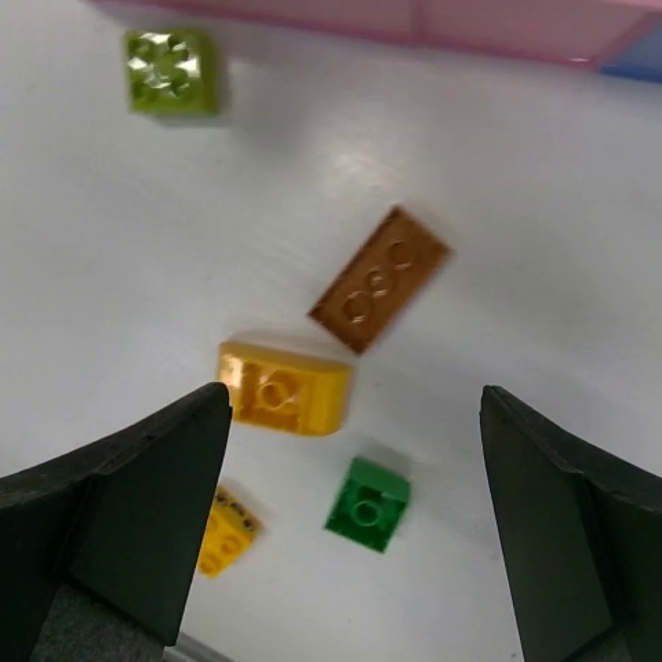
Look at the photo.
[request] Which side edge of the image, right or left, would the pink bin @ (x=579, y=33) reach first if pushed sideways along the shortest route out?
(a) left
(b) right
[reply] (b)
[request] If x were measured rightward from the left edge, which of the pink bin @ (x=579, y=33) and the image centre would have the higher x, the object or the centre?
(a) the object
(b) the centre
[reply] (a)
